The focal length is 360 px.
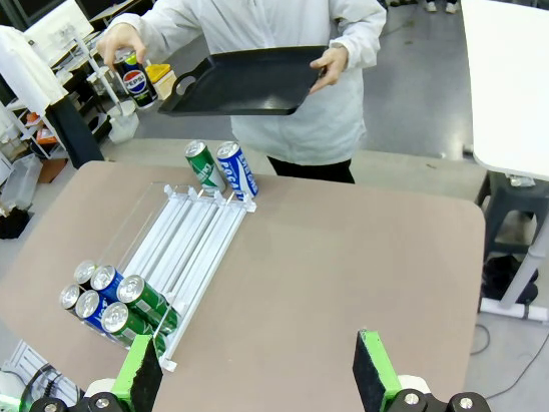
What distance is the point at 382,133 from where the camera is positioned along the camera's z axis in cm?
219.8

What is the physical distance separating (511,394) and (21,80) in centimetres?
300.6

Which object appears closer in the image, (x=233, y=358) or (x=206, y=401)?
(x=206, y=401)

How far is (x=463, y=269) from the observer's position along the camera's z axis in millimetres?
559

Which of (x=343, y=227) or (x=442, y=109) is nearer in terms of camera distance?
(x=343, y=227)

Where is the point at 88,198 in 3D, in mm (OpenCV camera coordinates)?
(-549, -26, 978)

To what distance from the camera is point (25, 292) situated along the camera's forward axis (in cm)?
80.8

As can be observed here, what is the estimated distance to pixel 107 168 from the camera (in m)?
1.05

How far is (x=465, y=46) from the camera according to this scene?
106.98 inches

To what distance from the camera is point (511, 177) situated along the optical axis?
3.943 ft

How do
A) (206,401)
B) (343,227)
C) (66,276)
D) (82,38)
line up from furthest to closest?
1. (82,38)
2. (66,276)
3. (343,227)
4. (206,401)

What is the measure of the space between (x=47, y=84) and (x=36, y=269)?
1.59 meters

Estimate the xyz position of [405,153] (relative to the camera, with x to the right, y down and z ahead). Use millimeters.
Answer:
(772, -312, 2039)

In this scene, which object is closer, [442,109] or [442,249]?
[442,249]

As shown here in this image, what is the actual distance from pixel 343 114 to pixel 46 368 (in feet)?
3.43

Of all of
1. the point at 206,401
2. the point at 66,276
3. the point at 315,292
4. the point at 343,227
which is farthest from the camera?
the point at 66,276

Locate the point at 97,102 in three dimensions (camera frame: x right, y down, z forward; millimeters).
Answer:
(-1663, -995, 3066)

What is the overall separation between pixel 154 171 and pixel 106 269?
434 millimetres

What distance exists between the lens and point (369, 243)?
0.64m

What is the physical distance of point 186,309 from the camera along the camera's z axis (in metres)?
0.65

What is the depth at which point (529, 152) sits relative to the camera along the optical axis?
0.69m

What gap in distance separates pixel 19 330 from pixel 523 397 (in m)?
1.70

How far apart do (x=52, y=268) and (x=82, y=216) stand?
17.6 cm
